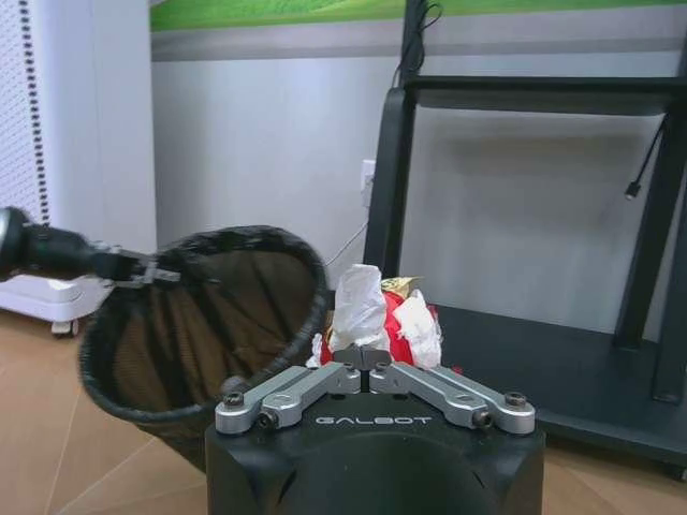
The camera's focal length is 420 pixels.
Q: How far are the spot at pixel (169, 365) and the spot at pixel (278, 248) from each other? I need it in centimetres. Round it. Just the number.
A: 18
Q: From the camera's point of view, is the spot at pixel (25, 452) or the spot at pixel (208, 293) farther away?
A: spot at pixel (25, 452)
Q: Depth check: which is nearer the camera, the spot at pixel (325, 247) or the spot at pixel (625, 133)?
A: spot at pixel (625, 133)
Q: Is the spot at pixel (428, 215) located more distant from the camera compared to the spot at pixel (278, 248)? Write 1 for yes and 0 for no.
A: 1
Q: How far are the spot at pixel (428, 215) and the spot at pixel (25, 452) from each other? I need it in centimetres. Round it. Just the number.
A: 93
